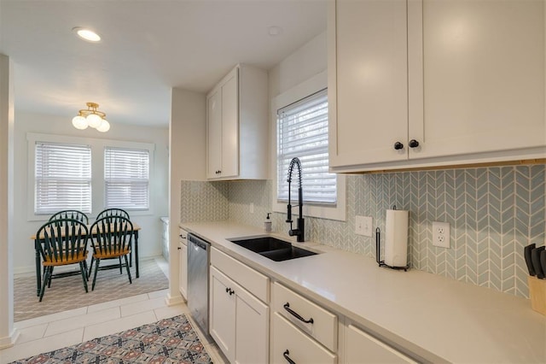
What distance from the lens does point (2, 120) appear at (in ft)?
6.85

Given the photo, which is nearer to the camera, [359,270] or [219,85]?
[359,270]

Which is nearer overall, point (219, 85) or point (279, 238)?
point (279, 238)

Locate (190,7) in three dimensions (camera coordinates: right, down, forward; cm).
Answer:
(-52, -109, 162)

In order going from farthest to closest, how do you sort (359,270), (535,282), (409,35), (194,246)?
1. (194,246)
2. (359,270)
3. (409,35)
4. (535,282)

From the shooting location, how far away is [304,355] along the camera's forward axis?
42.9 inches

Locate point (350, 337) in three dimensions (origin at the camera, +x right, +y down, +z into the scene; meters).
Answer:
(0.27, 0.54, 0.90)

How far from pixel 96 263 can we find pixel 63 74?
7.65ft

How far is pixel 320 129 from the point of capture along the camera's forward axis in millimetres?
1933

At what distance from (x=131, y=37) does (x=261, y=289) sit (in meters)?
2.02

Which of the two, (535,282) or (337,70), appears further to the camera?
(337,70)

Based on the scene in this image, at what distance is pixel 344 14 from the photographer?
1.28 meters

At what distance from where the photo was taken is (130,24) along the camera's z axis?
1795 mm

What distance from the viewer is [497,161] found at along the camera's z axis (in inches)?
31.5

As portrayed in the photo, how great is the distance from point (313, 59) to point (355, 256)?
4.78 feet

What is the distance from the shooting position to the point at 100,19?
1.74 metres

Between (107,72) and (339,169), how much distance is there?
250 cm

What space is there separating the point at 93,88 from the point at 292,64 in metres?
2.32

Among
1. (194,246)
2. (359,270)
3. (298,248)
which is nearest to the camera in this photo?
(359,270)

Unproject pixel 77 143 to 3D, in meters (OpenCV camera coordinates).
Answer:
(-3.18, -0.62, 4.21)

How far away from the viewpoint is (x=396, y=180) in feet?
4.67

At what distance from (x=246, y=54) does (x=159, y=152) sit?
3338 millimetres

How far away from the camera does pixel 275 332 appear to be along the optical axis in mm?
1277
